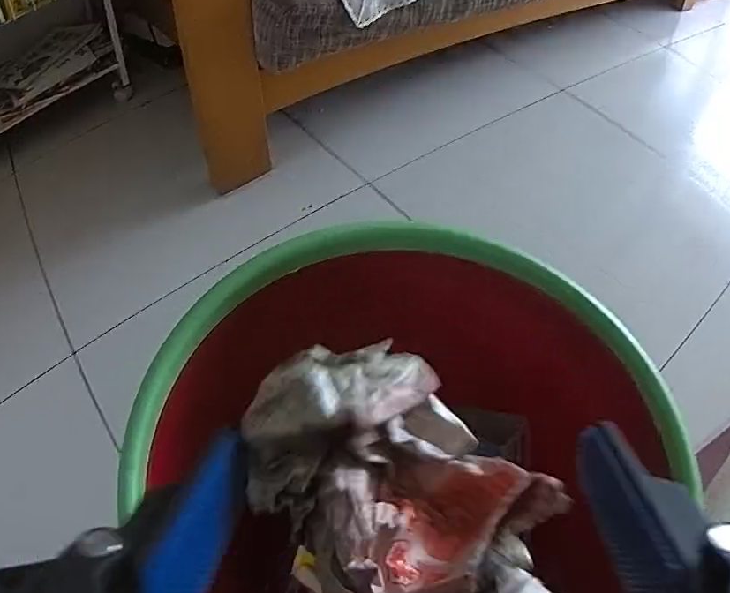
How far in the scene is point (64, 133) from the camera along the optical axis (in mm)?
1115

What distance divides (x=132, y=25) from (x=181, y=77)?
10.01 inches

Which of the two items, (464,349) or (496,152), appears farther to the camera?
(496,152)

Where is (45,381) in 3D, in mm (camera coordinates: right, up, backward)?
(-502, -132, -736)

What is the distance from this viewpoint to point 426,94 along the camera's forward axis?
1.155 metres

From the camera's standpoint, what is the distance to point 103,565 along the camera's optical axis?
0.068 metres

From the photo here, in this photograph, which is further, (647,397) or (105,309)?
(105,309)

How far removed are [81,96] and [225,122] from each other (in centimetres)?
65.8

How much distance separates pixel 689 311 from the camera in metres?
0.802

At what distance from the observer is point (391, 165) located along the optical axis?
1.006m

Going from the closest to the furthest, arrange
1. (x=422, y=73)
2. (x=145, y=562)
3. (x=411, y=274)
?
(x=145, y=562)
(x=411, y=274)
(x=422, y=73)

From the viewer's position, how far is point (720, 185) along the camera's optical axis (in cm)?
100.1

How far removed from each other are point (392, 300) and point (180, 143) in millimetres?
934

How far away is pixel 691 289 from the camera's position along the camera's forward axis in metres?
0.832

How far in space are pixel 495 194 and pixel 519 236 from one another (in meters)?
0.109

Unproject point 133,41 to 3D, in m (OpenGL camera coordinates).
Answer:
(-0.659, 0.701, -1.294)

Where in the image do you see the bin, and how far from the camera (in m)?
(209,337), 0.237 m

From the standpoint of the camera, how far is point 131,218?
3.070 feet
